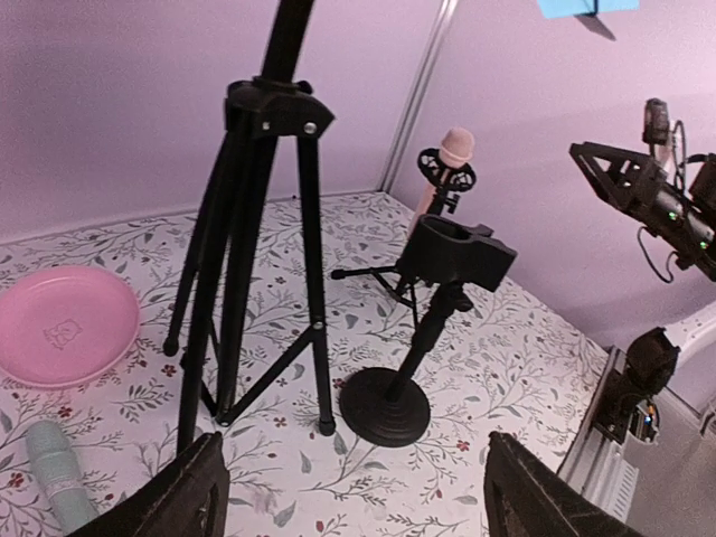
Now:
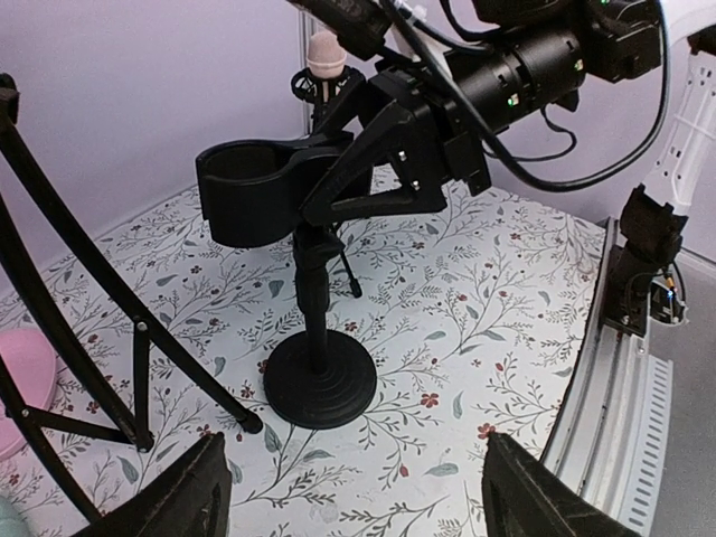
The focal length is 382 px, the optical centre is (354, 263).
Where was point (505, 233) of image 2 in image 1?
[532, 334]
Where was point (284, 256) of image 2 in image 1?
[359, 296]
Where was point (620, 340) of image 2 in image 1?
[603, 442]
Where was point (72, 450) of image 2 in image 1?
[140, 403]
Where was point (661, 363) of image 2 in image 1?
[630, 468]
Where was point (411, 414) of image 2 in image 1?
[448, 452]
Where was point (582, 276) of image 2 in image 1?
[584, 386]
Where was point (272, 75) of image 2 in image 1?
[373, 129]
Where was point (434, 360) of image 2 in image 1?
[469, 417]
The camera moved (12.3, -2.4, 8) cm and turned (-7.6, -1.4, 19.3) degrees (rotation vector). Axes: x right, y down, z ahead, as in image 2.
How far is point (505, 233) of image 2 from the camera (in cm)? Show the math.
Same point in image 1: (532, 334)
Lens distortion: too large to triangulate
Depth ≈ 56.7 cm
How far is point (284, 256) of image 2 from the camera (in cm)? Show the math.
Same point in image 1: (359, 296)
Lens distortion: small
Without the rotation = (359, 296) rotated by (7.6, 1.4, -19.3) degrees = (370, 241)
Parallax in x = 370 - 284 = 86 px
Pixels from centre = 370 - 354 = 16 px
Depth = (focal length * move right - pixels from centre * move ahead) / parallax = (382 * 12.3 - 16 * 8) / 86 = (4698.6 - 128) / 86 = 4570.6 / 86 = 53.1 cm
